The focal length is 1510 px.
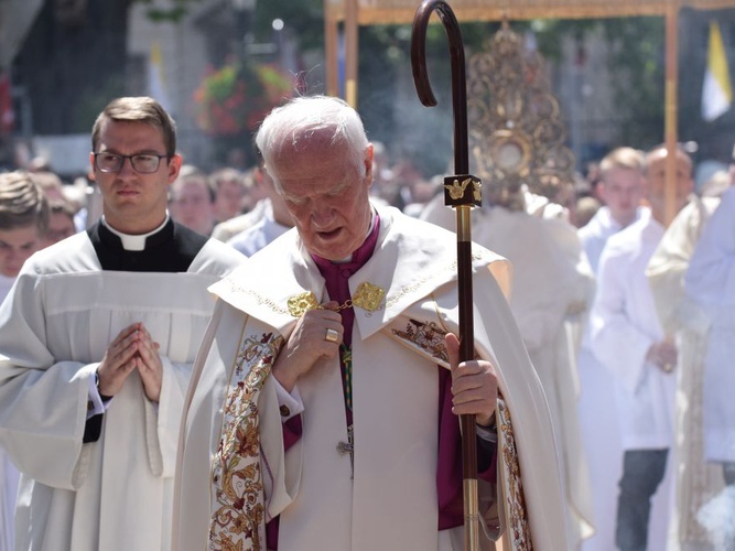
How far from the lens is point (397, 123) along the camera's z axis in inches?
615

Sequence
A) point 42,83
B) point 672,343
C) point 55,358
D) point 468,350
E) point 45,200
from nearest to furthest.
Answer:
point 468,350
point 55,358
point 45,200
point 672,343
point 42,83

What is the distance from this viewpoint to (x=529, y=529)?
3.59 m

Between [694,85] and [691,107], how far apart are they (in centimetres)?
83

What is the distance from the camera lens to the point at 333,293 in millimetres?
3707

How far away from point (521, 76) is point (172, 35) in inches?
862

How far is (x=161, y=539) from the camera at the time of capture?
448 centimetres

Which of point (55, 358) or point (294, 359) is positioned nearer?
point (294, 359)

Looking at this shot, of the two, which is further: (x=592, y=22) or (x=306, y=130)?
(x=592, y=22)

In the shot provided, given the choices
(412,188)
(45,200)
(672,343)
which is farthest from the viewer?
(412,188)

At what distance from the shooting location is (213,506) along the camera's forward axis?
3.60 metres

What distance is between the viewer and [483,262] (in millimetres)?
3675

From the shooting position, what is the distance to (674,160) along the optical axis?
7.64 meters

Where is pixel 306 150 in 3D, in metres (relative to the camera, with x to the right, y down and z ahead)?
(-0.14, -0.29, 3.51)

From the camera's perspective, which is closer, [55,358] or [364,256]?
[364,256]

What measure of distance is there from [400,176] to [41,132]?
1580cm

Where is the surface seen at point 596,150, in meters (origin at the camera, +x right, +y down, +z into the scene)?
(3.70, -2.02, 24.43)

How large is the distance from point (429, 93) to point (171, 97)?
25.1m

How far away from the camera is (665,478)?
8.04 m

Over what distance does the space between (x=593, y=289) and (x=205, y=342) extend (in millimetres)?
3649

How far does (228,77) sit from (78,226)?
13.0 meters

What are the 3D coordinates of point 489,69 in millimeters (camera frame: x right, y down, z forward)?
(607, -1020, 7517)

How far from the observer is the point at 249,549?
11.7ft
